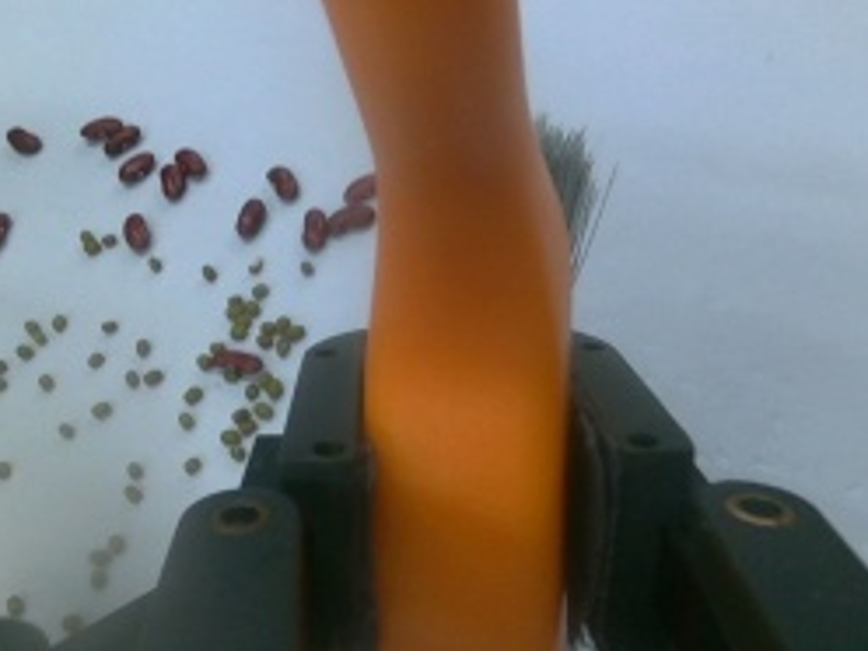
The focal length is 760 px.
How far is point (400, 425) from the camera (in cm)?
8.3
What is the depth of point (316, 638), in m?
0.079
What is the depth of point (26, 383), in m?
0.248
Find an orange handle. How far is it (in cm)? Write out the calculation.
Pixel: (470, 316)
Endpoints: (369, 350), (564, 334)
Size in pixels = sqrt((564 - 369)**2 + (350 - 334)**2) = 196 px
Real size ~ 2.3 cm
Distance from the camera = focal length * real size / size in pixels = 760 * 2.3 / 196 = 8.9 cm
